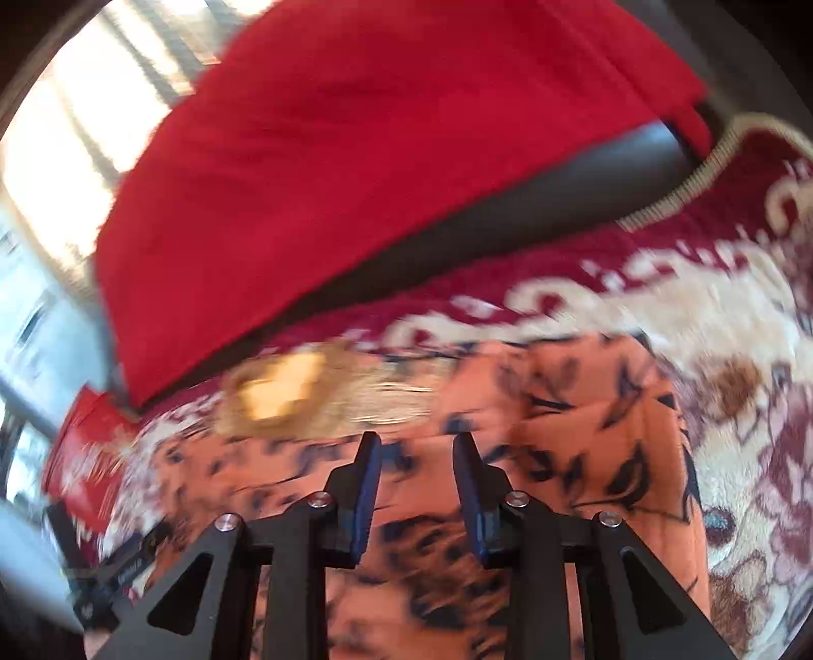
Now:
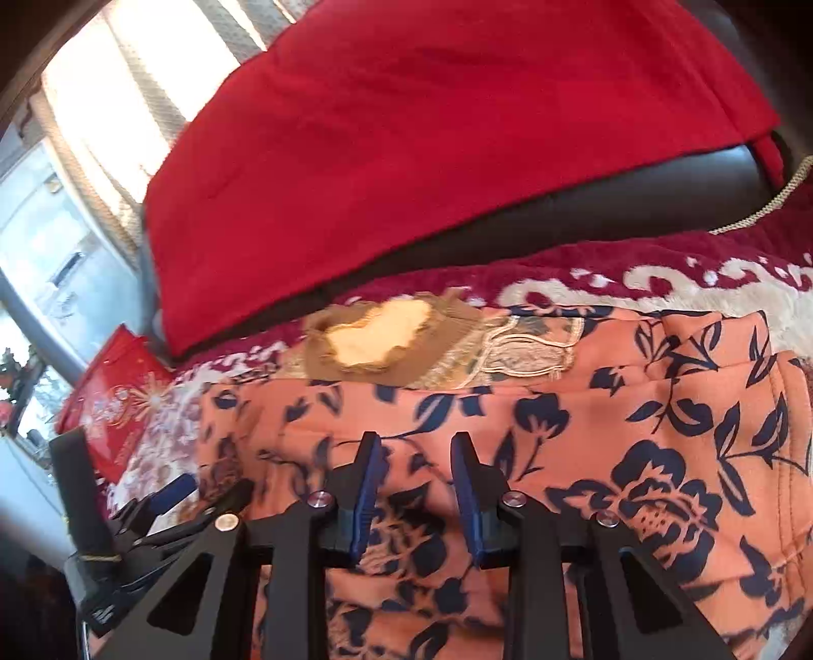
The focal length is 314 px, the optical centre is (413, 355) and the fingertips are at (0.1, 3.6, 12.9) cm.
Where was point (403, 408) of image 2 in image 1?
[289, 459]
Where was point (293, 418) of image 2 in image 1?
[214, 472]
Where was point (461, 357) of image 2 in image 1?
[339, 407]
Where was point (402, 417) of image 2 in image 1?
[288, 467]
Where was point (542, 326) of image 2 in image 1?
[408, 371]
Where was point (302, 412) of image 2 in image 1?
[222, 465]
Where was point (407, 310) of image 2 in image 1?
[305, 364]
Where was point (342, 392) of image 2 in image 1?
[248, 447]
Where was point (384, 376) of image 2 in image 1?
[284, 428]
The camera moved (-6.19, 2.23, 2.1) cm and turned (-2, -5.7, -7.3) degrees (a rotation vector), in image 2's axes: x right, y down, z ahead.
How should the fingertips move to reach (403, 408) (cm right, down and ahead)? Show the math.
In image 1: (289, 459)
Lens distortion: too large to triangulate
Estimated depth ~ 16.4 cm
Right of the camera = (x - centre x) * depth / focal length = (403 - 413) * 16.4 / 314 = -0.5 cm
Down from the camera = (y - centre y) * depth / focal length = (408 - 355) * 16.4 / 314 = 2.8 cm
From the fingertips = (right, down, depth) - fingertips = (-0.5, 2.8, 16.4) - (0.1, 3.6, 12.9) = (-0.6, -0.8, 3.5) cm
Would the fingertips close on that exact spot? no
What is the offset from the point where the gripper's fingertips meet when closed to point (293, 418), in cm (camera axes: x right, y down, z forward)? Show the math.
In image 1: (214, 472)
Lens distortion: too large to triangulate
Estimated depth ~ 18.8 cm
Right of the camera ~ -7.7 cm
Down from the camera ~ 4.0 cm
From the fingertips = (right, down, depth) - fingertips = (-7.7, 4.0, 18.8) - (0.1, 3.6, 12.9) = (-7.8, 0.4, 5.9) cm
Would the fingertips close on that exact spot? no
